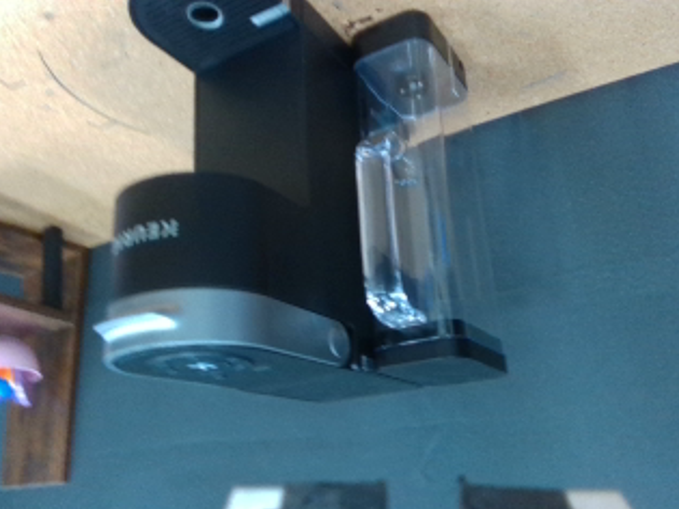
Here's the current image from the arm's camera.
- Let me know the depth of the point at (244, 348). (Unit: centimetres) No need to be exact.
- Roughly 40 centimetres.
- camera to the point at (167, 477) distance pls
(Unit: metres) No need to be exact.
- Roughly 0.85 metres.
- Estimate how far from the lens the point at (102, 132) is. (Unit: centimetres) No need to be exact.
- Roughly 74 centimetres.
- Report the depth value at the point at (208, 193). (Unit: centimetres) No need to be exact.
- Roughly 42 centimetres.
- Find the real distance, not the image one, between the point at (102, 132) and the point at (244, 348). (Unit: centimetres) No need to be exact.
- Roughly 44 centimetres.
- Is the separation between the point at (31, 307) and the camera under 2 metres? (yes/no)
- Yes.
